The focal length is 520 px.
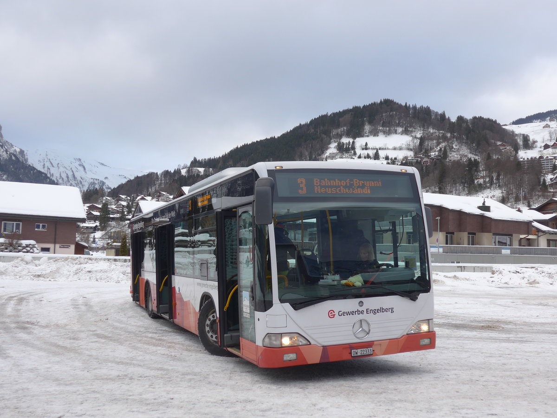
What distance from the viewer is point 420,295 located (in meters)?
7.13

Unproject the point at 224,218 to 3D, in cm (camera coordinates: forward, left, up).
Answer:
(782, 81, -15)

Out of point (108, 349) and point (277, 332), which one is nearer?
point (277, 332)

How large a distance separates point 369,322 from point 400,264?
913 mm

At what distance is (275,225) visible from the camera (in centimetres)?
655

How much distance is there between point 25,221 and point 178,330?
46096 millimetres

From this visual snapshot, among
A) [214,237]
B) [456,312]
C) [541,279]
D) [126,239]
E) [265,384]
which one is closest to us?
[265,384]

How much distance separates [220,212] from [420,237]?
9.75 ft

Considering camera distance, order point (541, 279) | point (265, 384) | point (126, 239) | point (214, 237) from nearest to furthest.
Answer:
point (265, 384)
point (214, 237)
point (541, 279)
point (126, 239)

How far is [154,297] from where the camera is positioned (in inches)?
500

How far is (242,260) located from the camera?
282 inches

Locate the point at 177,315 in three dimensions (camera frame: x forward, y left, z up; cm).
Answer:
(1081, 211, -222)

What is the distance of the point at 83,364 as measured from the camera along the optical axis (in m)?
8.09

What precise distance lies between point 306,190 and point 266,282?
1.34 metres

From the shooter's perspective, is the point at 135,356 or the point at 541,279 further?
the point at 541,279

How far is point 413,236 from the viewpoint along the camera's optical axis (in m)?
7.29

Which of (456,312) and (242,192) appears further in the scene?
(456,312)

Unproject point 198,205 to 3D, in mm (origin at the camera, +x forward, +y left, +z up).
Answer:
(9125, 1406, 53)

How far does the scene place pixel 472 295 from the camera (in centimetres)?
2084

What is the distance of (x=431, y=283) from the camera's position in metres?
7.27

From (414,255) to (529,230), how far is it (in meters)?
75.7

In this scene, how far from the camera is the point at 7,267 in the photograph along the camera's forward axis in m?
28.1

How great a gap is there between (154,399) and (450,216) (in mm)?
68942
